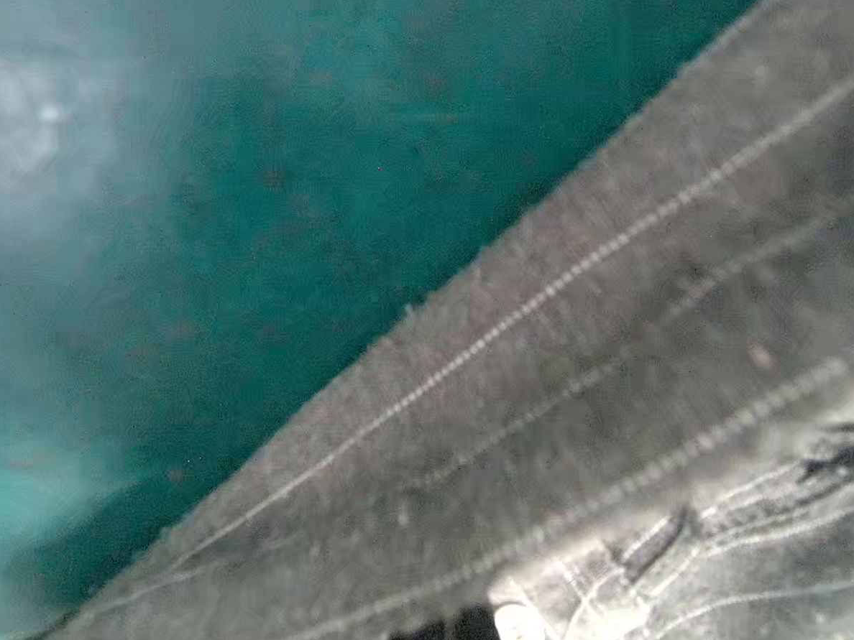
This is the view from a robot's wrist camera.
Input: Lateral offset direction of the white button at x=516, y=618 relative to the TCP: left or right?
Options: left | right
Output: right
